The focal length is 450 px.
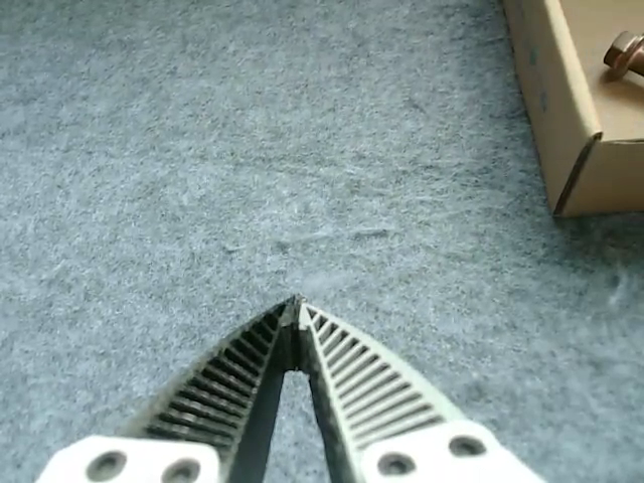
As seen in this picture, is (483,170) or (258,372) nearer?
(258,372)

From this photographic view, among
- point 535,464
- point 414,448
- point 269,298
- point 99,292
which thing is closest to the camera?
point 414,448

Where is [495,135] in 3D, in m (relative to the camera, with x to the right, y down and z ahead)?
(0.078, -0.047, 0.204)

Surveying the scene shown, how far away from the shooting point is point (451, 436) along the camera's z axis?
0.08m

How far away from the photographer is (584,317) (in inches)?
6.36

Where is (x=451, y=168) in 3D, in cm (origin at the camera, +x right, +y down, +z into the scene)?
(5.7, -3.2, 20.1)

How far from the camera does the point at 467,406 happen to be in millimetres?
158

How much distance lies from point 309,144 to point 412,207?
6.4 centimetres

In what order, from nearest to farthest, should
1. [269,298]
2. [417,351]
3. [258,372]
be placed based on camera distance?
[258,372]
[417,351]
[269,298]

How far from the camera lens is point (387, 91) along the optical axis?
0.755 ft

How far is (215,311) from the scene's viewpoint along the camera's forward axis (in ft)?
0.65

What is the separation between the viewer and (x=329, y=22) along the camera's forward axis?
26.4 cm

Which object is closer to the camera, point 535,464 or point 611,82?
point 535,464

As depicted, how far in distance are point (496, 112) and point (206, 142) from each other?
0.15 metres

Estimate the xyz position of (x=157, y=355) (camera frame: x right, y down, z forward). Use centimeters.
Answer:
(-7.1, 4.9, 19.7)

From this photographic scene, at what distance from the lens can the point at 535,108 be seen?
7.48 inches

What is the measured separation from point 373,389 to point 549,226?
12.1 cm

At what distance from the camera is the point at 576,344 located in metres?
0.16

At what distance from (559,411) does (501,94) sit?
0.14m

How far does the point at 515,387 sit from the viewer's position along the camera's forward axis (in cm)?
15.7

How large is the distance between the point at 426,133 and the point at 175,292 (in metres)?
0.14

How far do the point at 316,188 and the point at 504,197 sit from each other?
0.08m

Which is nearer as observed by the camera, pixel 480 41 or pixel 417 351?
pixel 417 351
